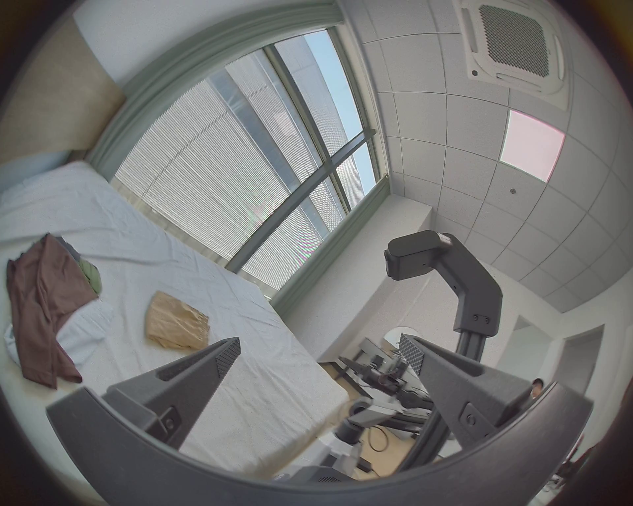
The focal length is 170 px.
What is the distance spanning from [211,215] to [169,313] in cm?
111.2

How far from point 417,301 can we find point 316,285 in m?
1.733

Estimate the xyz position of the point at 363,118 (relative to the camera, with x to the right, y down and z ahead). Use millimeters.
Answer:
(645, -1883, 1950)

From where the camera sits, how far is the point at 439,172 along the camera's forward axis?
1.875 metres

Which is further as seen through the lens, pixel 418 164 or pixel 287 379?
pixel 418 164

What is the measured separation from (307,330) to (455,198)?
2.831 meters

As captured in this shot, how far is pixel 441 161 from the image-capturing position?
67.91 inches

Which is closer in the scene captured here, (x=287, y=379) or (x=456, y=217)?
(x=287, y=379)

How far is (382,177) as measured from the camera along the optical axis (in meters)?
2.704

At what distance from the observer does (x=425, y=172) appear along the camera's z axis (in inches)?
81.07

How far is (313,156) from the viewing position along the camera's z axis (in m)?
1.822

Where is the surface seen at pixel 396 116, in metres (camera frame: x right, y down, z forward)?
(0.989, -1.711, 1.646)

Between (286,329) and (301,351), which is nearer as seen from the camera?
(301,351)

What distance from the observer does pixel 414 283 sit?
107.37 inches

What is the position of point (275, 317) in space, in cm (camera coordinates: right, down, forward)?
(-38.3, 58.6, 149.6)

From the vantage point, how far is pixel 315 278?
2456mm

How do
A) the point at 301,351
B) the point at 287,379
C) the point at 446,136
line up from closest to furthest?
the point at 287,379 → the point at 301,351 → the point at 446,136

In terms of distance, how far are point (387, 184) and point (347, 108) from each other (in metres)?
1.441

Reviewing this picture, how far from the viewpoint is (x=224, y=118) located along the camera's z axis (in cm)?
104.7

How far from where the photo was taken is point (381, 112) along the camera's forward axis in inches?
68.24

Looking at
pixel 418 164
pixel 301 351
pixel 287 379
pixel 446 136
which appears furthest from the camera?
pixel 418 164

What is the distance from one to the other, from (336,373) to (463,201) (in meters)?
3.162

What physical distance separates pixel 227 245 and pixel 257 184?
67.8cm
